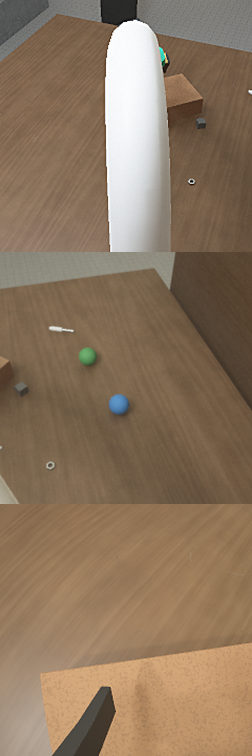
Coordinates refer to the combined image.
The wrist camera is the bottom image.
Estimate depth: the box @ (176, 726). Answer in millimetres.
157 millimetres
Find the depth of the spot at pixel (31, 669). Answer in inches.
8.6 inches
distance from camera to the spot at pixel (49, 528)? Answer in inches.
10.7 inches
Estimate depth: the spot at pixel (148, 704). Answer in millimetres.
162 millimetres
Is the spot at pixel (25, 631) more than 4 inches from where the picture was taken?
yes
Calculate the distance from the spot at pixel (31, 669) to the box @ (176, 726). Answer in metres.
0.144 metres
